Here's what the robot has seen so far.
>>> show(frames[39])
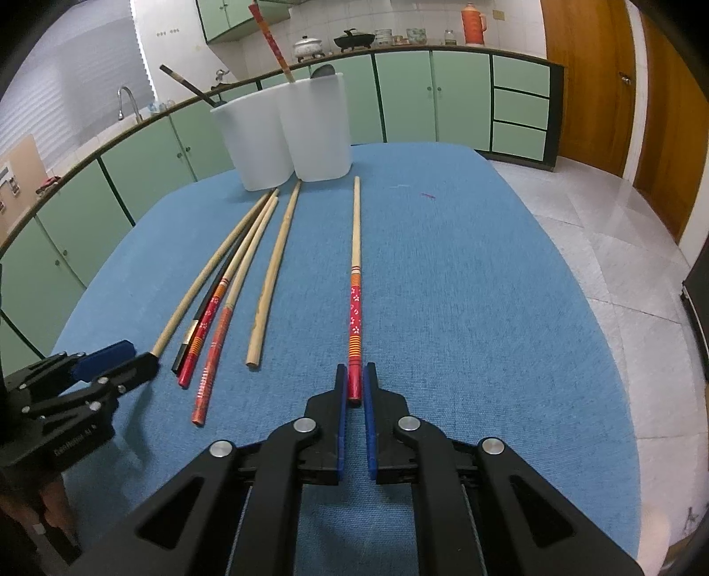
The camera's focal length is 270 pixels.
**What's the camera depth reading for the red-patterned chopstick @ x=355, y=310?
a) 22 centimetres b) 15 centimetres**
b

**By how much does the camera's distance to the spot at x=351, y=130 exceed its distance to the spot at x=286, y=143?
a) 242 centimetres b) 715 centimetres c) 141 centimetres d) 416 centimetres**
c

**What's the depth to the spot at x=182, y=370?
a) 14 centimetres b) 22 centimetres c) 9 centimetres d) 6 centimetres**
a

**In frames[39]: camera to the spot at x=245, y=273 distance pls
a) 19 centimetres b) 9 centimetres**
a

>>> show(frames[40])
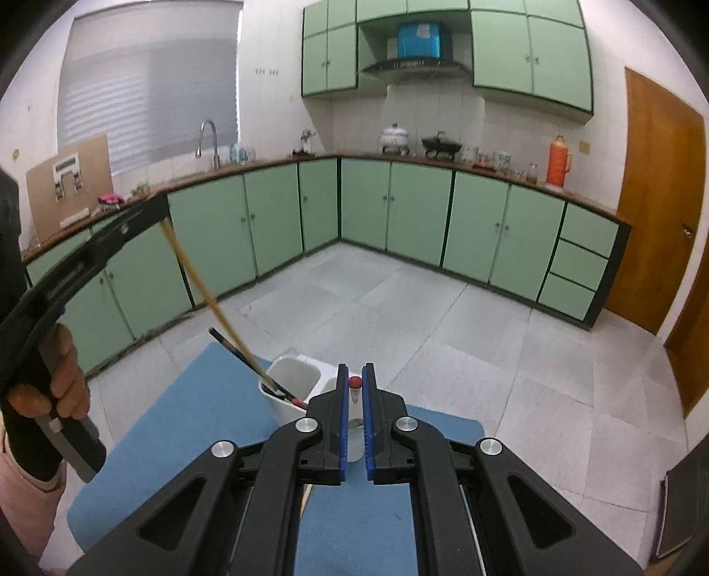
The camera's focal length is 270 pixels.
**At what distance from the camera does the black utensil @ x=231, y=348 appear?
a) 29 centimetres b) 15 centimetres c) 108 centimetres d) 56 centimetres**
a

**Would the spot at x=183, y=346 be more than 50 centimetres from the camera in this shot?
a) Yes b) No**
a

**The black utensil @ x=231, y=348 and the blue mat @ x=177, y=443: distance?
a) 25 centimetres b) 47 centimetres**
a

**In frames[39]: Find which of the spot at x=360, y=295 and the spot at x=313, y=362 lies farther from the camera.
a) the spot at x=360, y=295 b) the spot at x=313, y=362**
a

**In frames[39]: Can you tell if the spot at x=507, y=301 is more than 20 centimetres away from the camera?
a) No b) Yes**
a

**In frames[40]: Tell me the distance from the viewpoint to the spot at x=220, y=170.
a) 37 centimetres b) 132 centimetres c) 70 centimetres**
b

